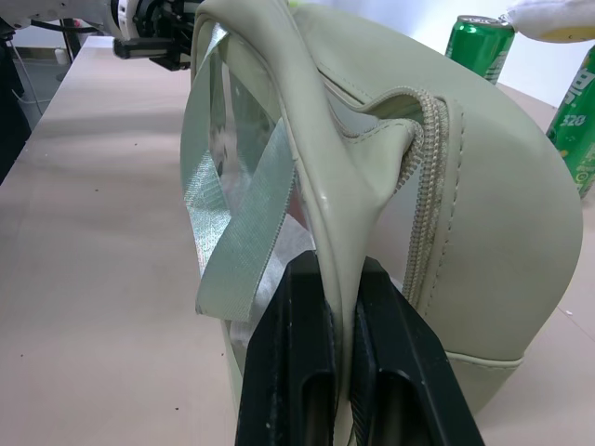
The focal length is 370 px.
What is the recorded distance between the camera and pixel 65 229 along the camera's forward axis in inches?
10.59

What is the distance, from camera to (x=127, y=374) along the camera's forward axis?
184mm

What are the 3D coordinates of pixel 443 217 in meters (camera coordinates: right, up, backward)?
(0.034, 0.001, -0.084)

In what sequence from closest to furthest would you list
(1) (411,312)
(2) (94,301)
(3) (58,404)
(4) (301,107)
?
(1) (411,312)
(4) (301,107)
(3) (58,404)
(2) (94,301)

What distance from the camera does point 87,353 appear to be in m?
0.192

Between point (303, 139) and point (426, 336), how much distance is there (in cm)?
4.8

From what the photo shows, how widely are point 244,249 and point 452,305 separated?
0.068 m

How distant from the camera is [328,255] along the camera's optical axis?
70mm

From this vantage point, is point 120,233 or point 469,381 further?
point 120,233

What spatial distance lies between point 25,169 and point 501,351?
1.266ft

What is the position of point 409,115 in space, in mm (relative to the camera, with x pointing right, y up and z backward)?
(28, 26, -88)

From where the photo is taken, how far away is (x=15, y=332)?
7.81 inches

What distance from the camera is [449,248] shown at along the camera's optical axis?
0.088 m

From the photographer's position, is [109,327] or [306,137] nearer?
[306,137]

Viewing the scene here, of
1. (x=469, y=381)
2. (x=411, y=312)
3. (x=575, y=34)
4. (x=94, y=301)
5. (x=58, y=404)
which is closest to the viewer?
(x=411, y=312)

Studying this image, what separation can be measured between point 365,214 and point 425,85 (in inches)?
1.74

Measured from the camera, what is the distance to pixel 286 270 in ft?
0.251

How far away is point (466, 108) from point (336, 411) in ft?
0.227

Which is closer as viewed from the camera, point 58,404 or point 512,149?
point 512,149

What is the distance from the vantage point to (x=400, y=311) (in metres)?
0.066

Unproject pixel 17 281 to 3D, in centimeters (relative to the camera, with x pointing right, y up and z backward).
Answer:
(-17.3, -3.6, -22.7)

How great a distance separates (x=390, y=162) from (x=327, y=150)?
1.4 centimetres

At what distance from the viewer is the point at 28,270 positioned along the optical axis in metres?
0.234
